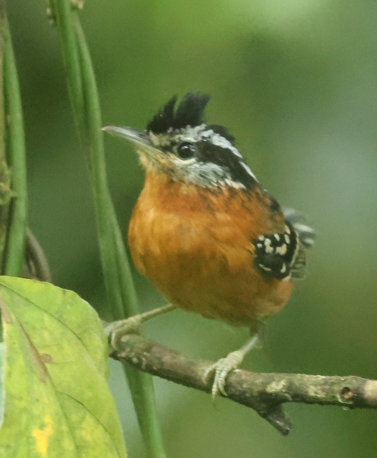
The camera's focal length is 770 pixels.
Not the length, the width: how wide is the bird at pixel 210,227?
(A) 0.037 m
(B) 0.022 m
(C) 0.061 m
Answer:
A
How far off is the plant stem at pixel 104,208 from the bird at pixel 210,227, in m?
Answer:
0.024 m
